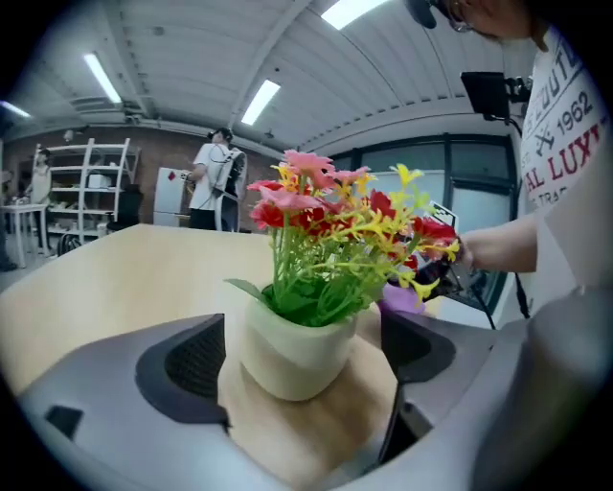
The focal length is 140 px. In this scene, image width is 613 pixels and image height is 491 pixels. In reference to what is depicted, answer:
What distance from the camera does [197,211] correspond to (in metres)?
1.09

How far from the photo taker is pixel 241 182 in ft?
4.27

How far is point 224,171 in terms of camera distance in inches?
42.74

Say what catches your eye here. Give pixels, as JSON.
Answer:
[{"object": "pot", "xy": [292, 354]}]

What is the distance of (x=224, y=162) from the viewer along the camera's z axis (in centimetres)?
107.6

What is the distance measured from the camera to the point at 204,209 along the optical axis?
1.09 metres

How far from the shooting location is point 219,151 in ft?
3.52

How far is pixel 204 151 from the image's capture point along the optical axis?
3.355 feet

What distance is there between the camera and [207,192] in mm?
1072
